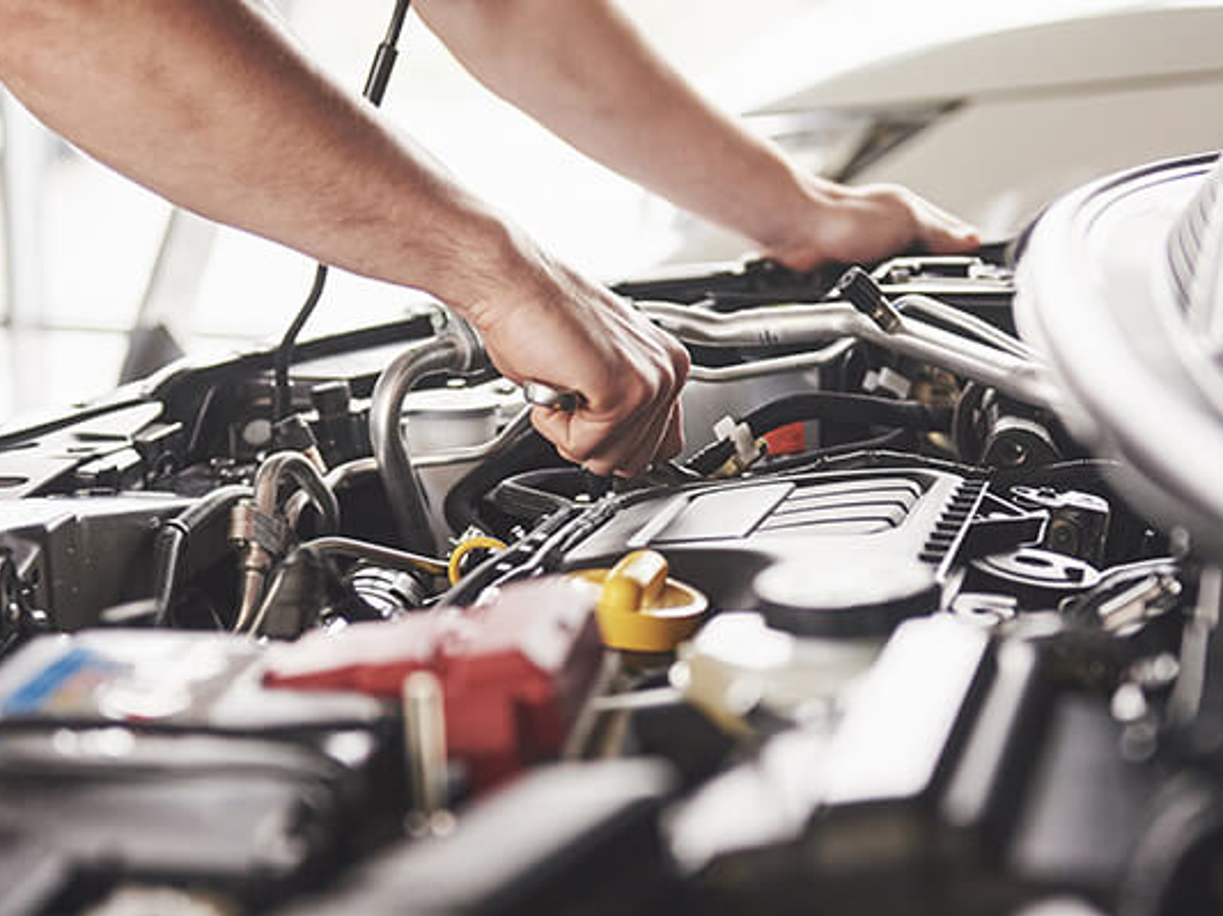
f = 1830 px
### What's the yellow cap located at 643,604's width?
Approximately 60mm.

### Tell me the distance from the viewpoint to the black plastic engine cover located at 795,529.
Approximately 1256mm.

